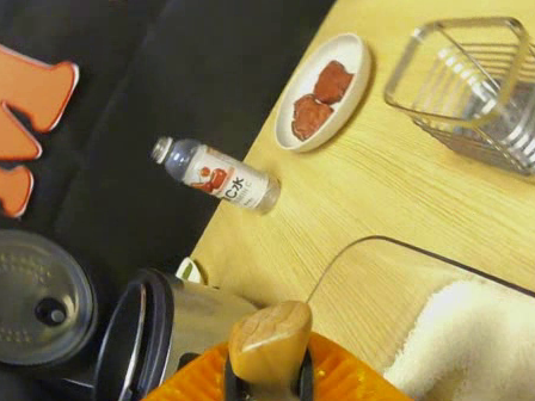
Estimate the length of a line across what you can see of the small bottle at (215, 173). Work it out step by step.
Physical size ≈ 19.0 cm
Edge pixels: (155, 146), (274, 201)
Size in pixels = sqrt((274 - 155)^2 + (201 - 146)^2) = 131 px
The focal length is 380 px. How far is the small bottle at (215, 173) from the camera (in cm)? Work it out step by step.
Distance = focal length * physical size / size in pixels = 380 * 19.0 / 131 = 55.1 cm
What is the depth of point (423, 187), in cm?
32.0
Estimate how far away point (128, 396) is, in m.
0.256
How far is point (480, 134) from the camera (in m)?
0.195
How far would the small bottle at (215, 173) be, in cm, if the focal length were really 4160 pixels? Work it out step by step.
Distance = focal length * physical size / size in pixels = 4160 * 19.0 / 131 = 603.4 cm
